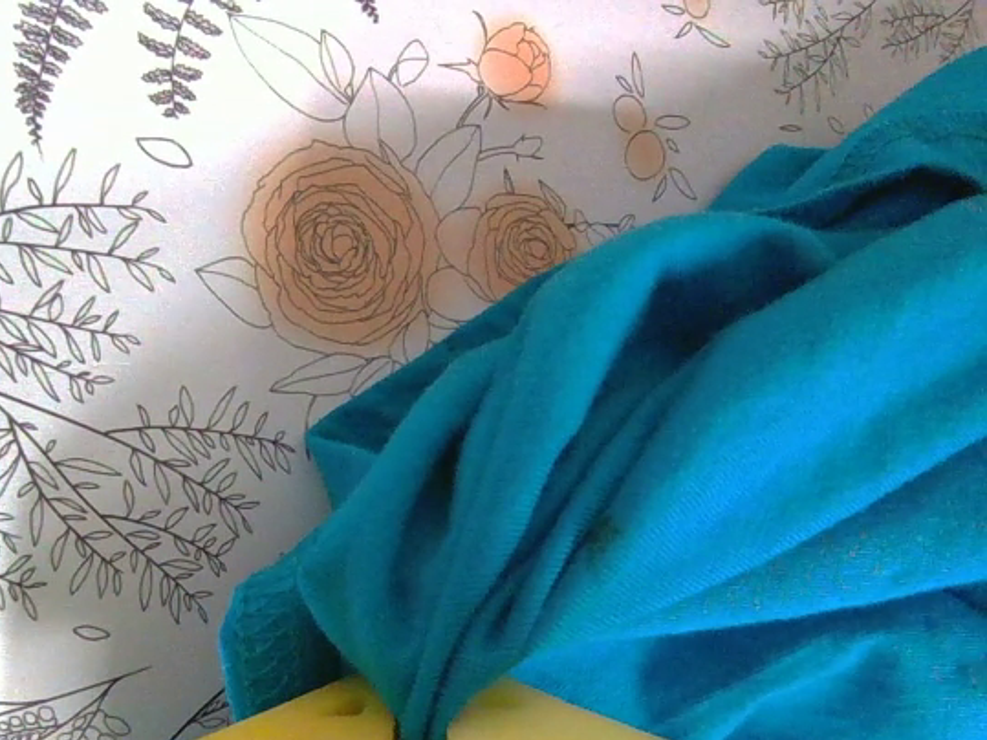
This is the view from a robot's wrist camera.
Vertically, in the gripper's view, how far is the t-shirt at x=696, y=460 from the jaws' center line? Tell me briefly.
I'd say 3.4cm up.
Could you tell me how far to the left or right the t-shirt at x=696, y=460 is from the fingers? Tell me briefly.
It's 3.2cm to the right.
